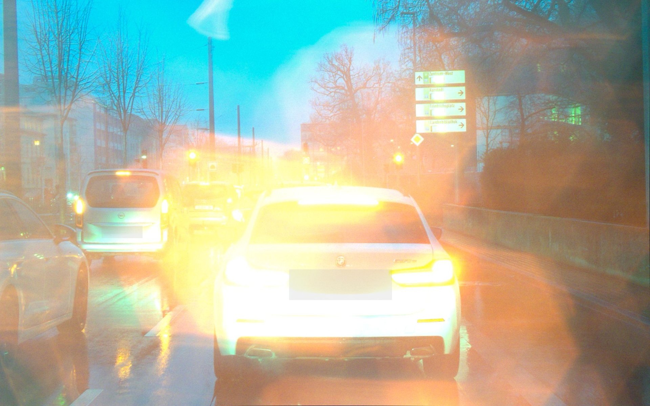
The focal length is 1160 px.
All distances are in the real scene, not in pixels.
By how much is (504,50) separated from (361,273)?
33.4 metres

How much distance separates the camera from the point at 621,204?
2404 centimetres

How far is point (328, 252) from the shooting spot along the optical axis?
7.91 m

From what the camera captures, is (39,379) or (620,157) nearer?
(39,379)

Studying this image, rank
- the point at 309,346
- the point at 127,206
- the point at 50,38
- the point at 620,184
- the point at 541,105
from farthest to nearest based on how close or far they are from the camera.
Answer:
the point at 541,105, the point at 50,38, the point at 620,184, the point at 127,206, the point at 309,346

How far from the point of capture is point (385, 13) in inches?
1602

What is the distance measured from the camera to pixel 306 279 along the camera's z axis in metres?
7.83

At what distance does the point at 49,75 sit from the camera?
2925cm

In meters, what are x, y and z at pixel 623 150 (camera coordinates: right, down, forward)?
(6.39, -1.03, 24.68)

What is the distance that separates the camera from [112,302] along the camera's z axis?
20.4 metres

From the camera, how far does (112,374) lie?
20.3 metres

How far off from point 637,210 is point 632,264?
6.18 meters

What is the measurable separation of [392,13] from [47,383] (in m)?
33.8

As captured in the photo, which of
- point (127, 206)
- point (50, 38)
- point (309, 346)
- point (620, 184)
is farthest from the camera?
point (50, 38)

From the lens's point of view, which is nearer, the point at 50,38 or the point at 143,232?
the point at 143,232

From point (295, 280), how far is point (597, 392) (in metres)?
2.14

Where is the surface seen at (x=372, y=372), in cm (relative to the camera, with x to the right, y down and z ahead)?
(33, 116, 780)

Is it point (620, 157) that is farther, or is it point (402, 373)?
point (620, 157)

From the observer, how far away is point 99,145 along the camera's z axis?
20.5 metres

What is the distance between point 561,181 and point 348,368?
21522mm

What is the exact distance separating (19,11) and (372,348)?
18.0 m

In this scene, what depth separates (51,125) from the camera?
20296mm

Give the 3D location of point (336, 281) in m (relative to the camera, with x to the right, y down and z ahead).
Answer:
(0.09, 0.56, 7.88)
